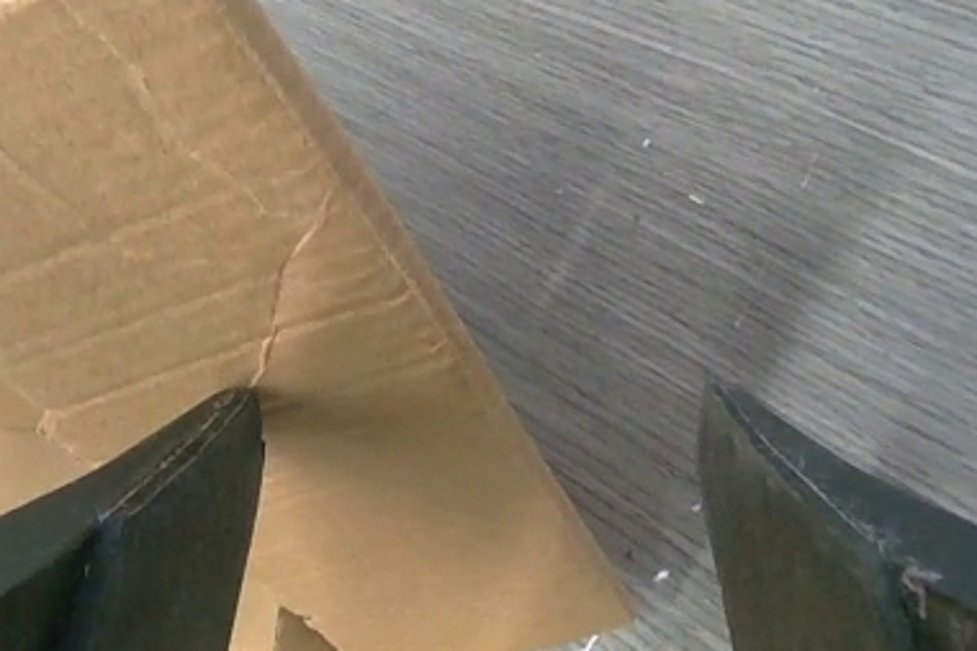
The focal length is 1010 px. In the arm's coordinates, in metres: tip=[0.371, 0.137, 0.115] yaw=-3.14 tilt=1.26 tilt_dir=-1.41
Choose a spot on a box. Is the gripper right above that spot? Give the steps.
Box: pixel (21, 194)
Spot straight below the gripper: (471, 403)
Error right in the image ≈ -0.026 m
Error up in the image ≈ 0.013 m
Image right, in the arm's axes = (cos(yaw), sin(yaw)) = (cos(-3.14), sin(-3.14)) = (-1.000, -0.002)
Image up, in the arm's axes = (-sin(yaw), cos(yaw)) = (0.002, -1.000)
Move = error right · image right + error up · image up = -0.026 · (-1.000, -0.002) + 0.013 · (0.002, -1.000) = (0.026, -0.013) m
Goal = tip + move = (0.371, 0.137) + (0.026, -0.013) = (0.397, 0.124) m
Length of the move = √(0.026² + (-0.013)²) = 0.029 m
Lined up (within 0.02 m)? 0.029 ≥ 0.02, so no
